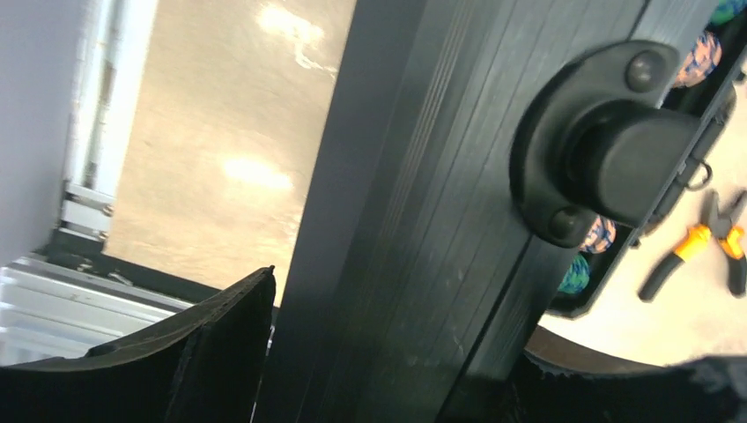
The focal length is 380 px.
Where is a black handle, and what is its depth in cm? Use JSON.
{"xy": [668, 264], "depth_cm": 39.0}
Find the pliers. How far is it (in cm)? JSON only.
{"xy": [717, 225], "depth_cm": 37.3}
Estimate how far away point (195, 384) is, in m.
0.08
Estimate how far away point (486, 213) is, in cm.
6.1
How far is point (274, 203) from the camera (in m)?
0.34
